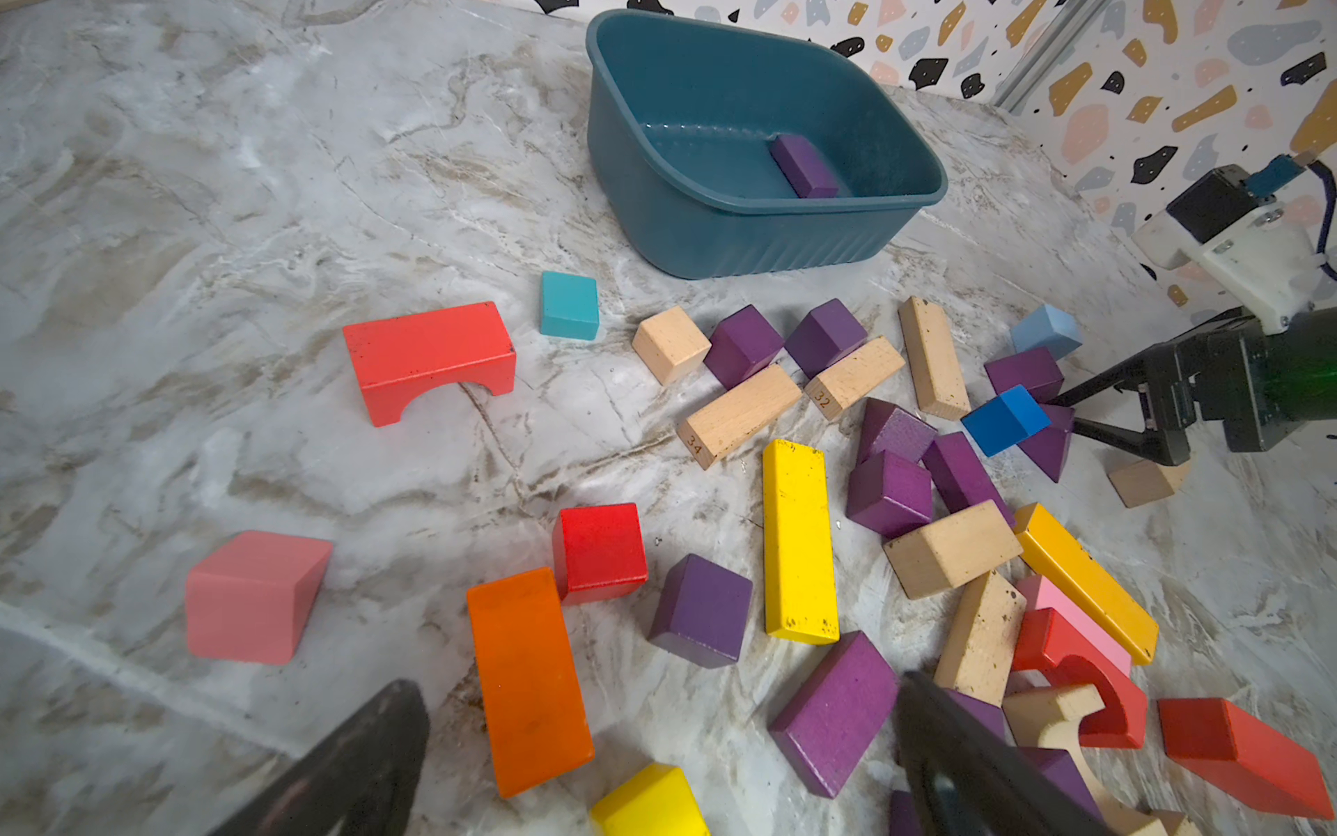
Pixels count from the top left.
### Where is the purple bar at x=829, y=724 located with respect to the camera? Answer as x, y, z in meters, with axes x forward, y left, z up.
(0.186, -0.066, -0.110)

